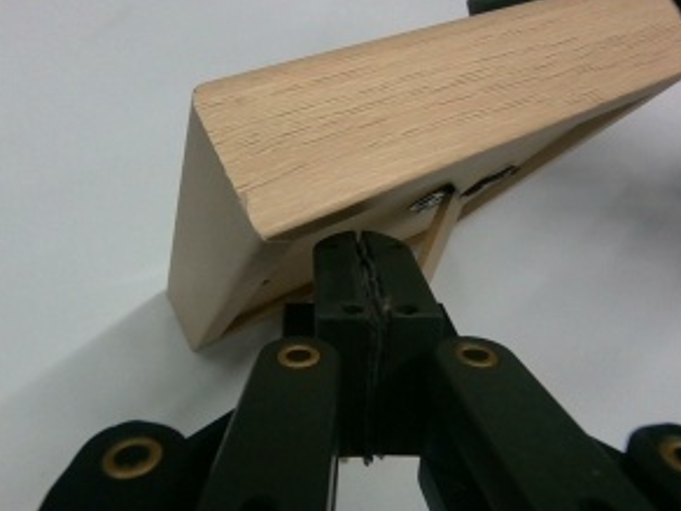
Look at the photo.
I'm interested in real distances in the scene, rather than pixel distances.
Straight-line distance, the point at 675,185 to the point at 369,117: 25.1 cm.
Straight-line distance, the point at 530,43 to the point at 1,404: 18.2 cm.
Straight-line distance, the point at 381,101 to the point at 612,297: 17.4 cm.
The image puts the point at 381,101 at a depth of 9.1 cm.
From the viewpoint of this photo, the point at 1,404 is 15.7 cm away.
